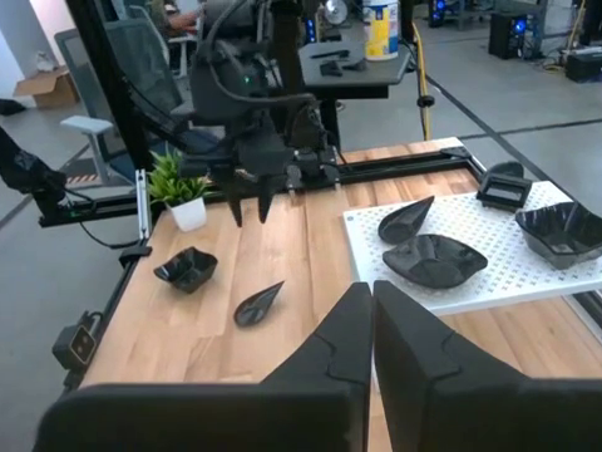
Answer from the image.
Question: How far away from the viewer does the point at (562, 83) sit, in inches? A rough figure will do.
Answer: About 145 in.

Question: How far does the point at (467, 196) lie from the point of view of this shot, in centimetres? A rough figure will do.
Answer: The depth is 58 cm.

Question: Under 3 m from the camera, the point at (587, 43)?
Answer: No

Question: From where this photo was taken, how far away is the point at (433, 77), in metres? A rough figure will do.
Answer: Approximately 4.35 m.

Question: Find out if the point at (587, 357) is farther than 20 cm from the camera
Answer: Yes

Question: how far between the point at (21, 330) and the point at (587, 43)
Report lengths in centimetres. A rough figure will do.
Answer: About 543 cm, straight-line.

